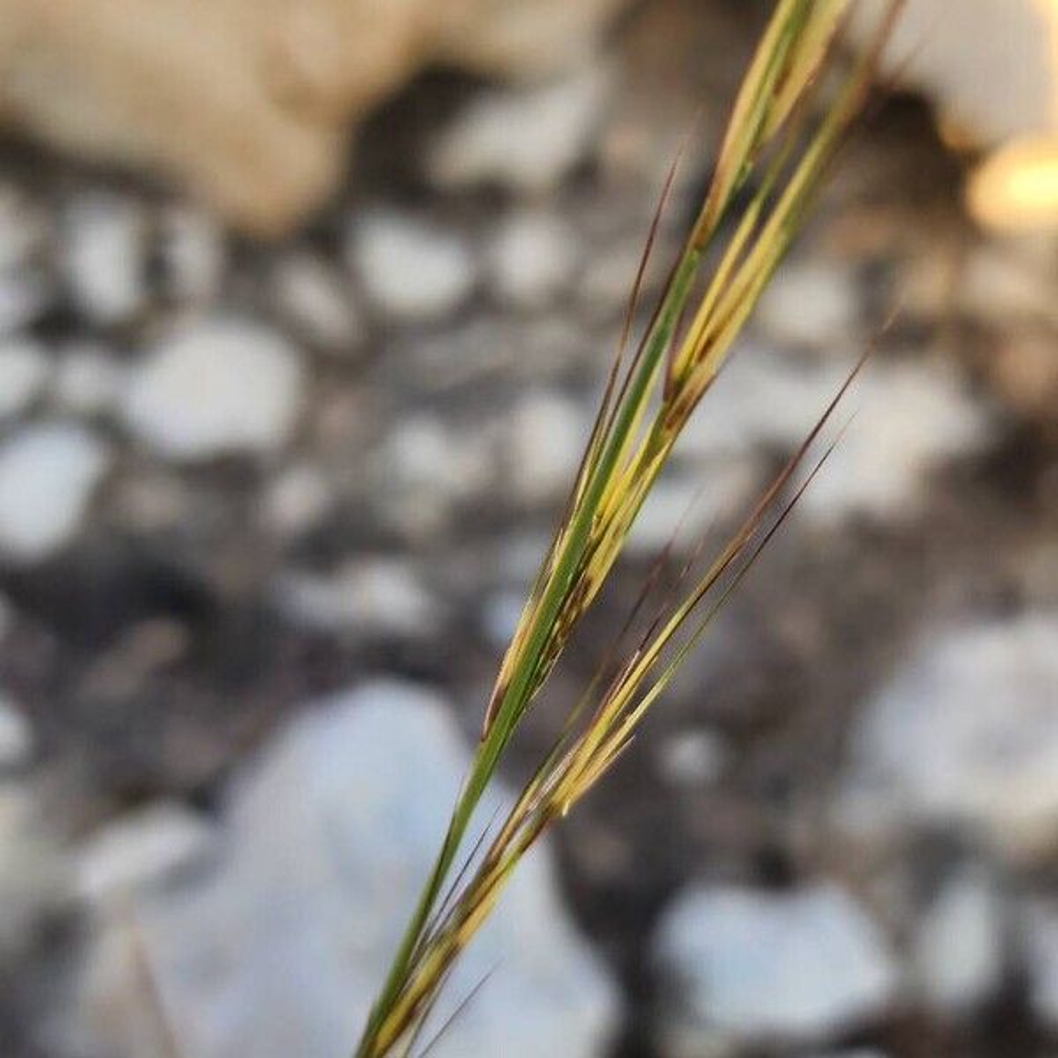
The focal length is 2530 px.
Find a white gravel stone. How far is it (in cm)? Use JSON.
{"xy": [767, 968], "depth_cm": 43.6}
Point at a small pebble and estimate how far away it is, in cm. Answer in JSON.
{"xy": [411, 267], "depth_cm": 50.7}
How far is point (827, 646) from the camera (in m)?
0.467
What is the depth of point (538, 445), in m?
0.489
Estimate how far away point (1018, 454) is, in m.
0.484
